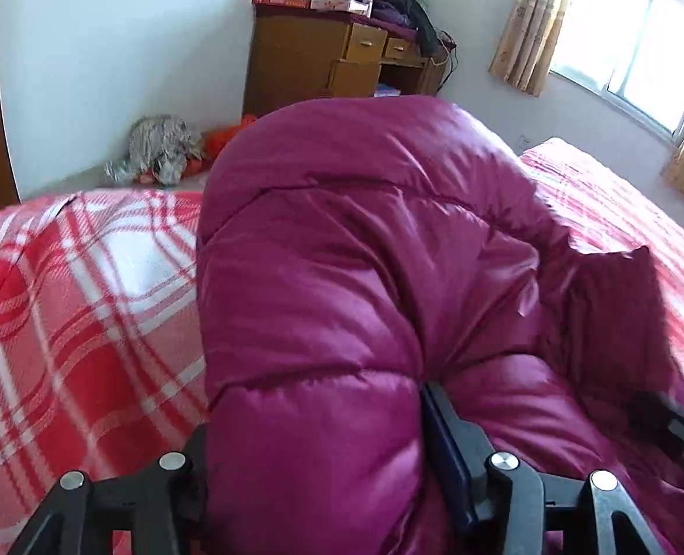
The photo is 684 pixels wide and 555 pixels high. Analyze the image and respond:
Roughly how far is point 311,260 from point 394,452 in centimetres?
5.5

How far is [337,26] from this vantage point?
1.214 metres

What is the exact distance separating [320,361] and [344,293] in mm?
20

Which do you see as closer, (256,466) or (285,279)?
(256,466)

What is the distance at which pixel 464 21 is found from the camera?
71.19 inches

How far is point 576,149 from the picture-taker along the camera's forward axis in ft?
3.573

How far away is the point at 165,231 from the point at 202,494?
0.180m

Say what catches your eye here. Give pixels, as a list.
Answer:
- curtained window (641, 31)

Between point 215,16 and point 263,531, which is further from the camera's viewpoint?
point 215,16

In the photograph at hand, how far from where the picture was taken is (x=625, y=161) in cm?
161.2

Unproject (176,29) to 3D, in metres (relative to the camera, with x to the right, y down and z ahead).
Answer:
(-0.699, -1.086, 1.158)

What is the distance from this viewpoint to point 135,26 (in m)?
1.005

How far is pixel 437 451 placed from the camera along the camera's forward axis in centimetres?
8.3

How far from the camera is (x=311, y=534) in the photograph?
6.1 centimetres

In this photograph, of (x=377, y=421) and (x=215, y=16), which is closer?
(x=377, y=421)

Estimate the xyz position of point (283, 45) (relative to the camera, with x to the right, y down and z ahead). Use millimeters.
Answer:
(-263, -1080, 1400)

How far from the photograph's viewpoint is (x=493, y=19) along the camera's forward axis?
170.2 centimetres

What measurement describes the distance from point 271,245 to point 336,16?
5.005ft
